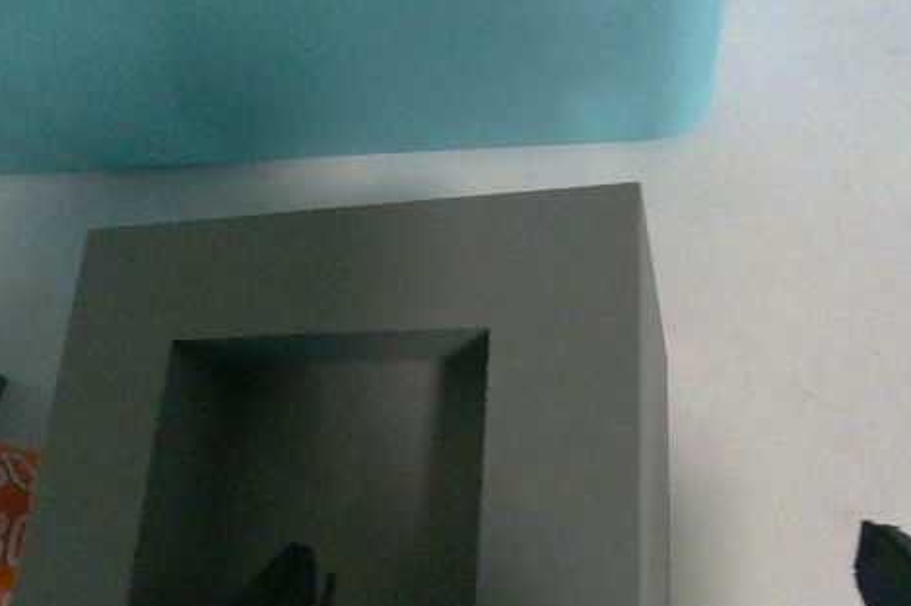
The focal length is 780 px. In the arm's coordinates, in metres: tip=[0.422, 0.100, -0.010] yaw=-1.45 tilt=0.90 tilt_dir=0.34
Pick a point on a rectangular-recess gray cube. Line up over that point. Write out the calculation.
Rectangular-recess gray cube: at (570, 352)
Spot straight below the gripper: (553, 553)
Error right in the image ≈ 0.004 m
Error up in the image ≈ 0.024 m
Image right, in the arm's axes = (cos(yaw), sin(yaw)) = (cos(-1.45), sin(-1.45)) = (0.121, -0.993)
Image up, in the arm's axes = (-sin(yaw), cos(yaw)) = (0.993, 0.121)
Move = error right × image right + error up × image up = 0.004 × (0.121, -0.993) + 0.024 × (0.993, 0.121) = (0.024, -0.001) m
New position = tip + move = (0.422, 0.100) + (0.024, -0.001) = (0.446, 0.099) m
Distance to move = √(0.024² + (-0.001)²) = 0.024 m
Lined up to begin with (within 0.02 m)? 0.024 ≥ 0.02, so no
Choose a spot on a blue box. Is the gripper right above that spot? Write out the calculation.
Blue box: at (259, 39)
Spot straight below the gripper: (553, 553)
Error right in the image ≈ -0.066 m
Error up in the image ≈ 0.111 m
Image right, in the arm's axes = (cos(yaw), sin(yaw)) = (cos(-1.45), sin(-1.45)) = (0.121, -0.993)
Image up, in the arm's axes = (-sin(yaw), cos(yaw)) = (0.993, 0.121)
Move = error right × image right + error up × image up = -0.066 × (0.121, -0.993) + 0.111 × (0.993, 0.121) = (0.102, 0.079) m
New position = tip + move = (0.422, 0.100) + (0.102, 0.079) = (0.524, 0.179) m
Distance to move = √(0.102² + 0.079²) = 0.129 m
Lined up (within 0.02 m)? 0.129 ≥ 0.02, so no
